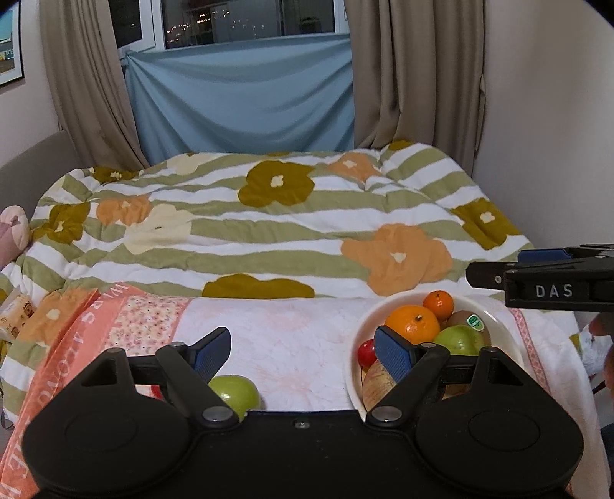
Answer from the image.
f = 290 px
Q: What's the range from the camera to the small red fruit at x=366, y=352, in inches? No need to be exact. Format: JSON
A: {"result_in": 11}
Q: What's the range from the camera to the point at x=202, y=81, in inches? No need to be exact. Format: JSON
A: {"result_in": 45}
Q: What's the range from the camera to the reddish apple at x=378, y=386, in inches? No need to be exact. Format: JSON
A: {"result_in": 8}
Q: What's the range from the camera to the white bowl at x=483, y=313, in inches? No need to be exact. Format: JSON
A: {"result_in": 11}
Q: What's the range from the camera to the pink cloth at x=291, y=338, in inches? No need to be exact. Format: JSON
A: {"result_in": 13}
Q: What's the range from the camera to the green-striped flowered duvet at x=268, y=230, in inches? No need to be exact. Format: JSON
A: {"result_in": 31}
